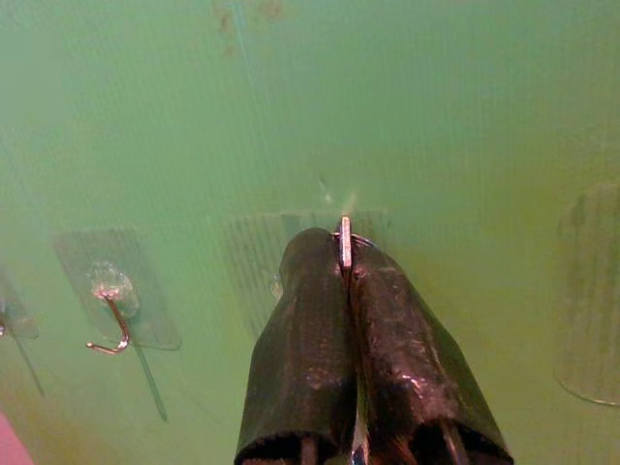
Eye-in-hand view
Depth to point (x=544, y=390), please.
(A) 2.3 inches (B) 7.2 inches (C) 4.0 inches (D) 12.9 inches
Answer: (C)
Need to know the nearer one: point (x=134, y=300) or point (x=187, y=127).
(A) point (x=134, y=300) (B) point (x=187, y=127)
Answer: (B)
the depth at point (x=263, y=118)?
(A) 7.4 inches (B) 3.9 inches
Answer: (B)
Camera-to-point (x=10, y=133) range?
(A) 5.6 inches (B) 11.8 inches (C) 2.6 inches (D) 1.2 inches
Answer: (A)
